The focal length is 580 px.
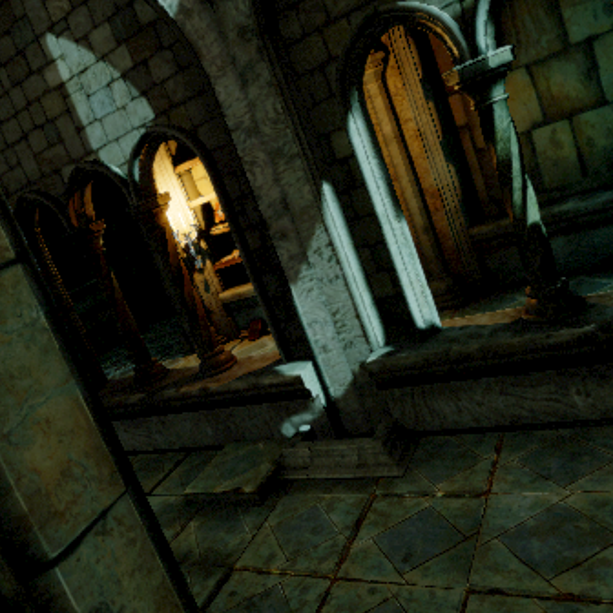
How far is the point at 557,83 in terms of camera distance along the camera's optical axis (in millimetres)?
7006

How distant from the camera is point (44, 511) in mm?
1901

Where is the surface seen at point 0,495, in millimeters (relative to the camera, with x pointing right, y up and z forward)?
(-994, -609, 1808)

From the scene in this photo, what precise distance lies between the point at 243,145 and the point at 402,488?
2.88 meters

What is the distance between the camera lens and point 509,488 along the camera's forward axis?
13.1 feet

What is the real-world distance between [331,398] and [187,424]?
1.71m

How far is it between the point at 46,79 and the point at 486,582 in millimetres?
5464

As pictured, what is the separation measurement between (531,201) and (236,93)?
7.58 ft

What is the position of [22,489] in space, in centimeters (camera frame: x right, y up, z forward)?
(-94, -60, 185)

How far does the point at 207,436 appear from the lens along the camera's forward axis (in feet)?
19.6

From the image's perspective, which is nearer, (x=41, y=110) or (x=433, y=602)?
(x=433, y=602)

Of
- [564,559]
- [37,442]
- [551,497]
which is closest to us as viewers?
[37,442]

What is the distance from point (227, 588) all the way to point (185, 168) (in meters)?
6.69

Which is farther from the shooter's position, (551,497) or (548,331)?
(548,331)

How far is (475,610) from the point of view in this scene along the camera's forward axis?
10.5 feet

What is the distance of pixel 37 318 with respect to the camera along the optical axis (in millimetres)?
2006

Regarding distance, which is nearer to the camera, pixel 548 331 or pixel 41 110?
pixel 548 331

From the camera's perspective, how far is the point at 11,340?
1.90m

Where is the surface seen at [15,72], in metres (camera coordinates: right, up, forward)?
(-2.91, 2.35, 5.48)

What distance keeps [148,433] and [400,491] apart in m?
3.17

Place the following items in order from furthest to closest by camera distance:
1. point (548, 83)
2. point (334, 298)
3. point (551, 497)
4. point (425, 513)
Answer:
point (548, 83), point (334, 298), point (425, 513), point (551, 497)

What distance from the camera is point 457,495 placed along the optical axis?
13.4 ft

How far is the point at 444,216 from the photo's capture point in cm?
745
